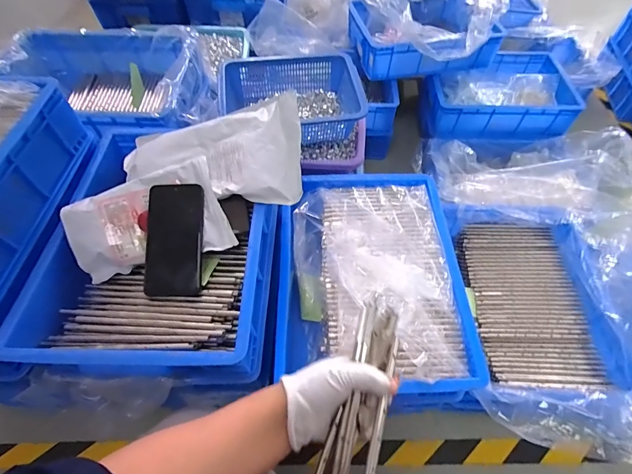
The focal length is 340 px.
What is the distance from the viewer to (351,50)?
1.142 metres

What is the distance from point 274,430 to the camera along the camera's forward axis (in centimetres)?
30.6

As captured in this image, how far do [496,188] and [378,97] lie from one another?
0.633m

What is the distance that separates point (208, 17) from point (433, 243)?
1.156 metres

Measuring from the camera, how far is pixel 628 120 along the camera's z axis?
1.241 meters

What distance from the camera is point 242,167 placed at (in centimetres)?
52.3

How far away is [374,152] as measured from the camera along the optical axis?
1131 millimetres

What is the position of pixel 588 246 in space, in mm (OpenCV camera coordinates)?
(564, 19, 707)

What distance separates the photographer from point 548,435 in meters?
0.485

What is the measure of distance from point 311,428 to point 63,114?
1.912ft

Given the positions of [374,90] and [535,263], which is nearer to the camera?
[535,263]

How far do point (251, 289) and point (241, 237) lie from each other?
3.89 inches

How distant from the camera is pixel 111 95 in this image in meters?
0.816

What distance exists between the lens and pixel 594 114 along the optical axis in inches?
51.44

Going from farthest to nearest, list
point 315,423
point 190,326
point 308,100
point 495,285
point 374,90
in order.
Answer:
point 374,90 > point 308,100 > point 495,285 > point 190,326 > point 315,423

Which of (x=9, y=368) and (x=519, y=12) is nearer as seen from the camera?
(x=9, y=368)

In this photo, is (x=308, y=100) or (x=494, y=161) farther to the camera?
(x=494, y=161)

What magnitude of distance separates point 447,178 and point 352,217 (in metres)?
0.417

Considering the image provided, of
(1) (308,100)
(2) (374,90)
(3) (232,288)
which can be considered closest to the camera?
(3) (232,288)

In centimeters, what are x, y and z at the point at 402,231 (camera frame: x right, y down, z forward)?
(16.0, -1.1, 63.3)

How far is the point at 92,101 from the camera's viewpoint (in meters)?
0.784

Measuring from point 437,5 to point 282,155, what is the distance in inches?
38.66

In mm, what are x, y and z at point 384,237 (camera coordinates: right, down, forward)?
(126, 2, 628)
